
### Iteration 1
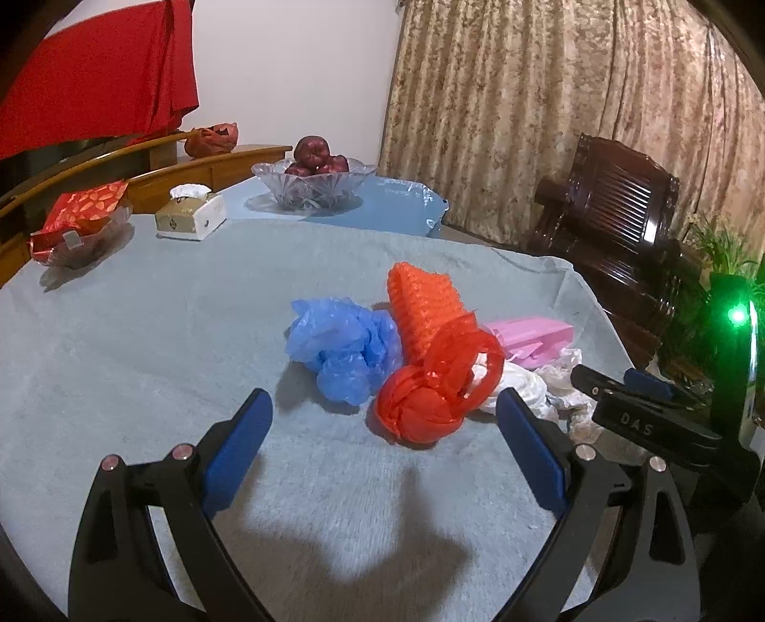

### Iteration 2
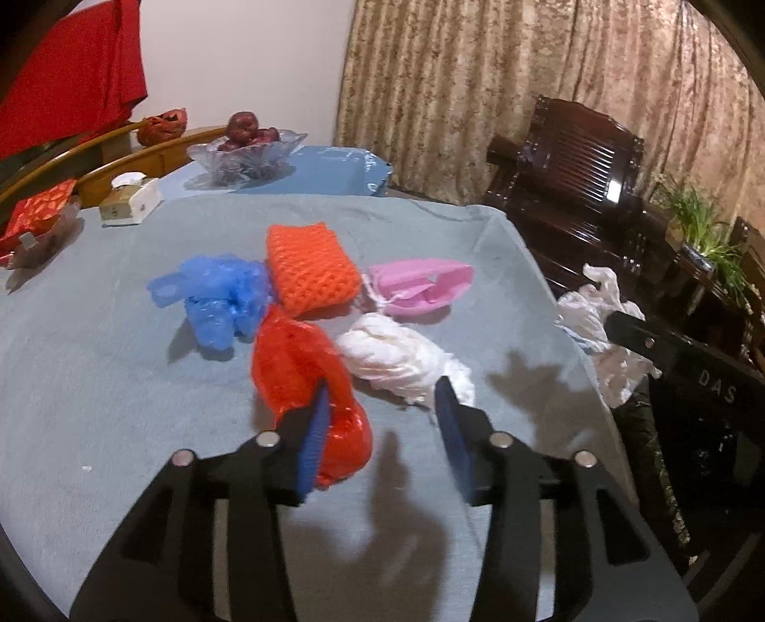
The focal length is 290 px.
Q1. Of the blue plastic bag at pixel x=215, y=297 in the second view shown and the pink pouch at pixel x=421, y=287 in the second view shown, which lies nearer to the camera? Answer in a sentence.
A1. The blue plastic bag is in front.

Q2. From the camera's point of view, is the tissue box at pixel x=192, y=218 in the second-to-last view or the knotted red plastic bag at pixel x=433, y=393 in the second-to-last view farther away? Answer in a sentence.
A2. I'd go with the tissue box.

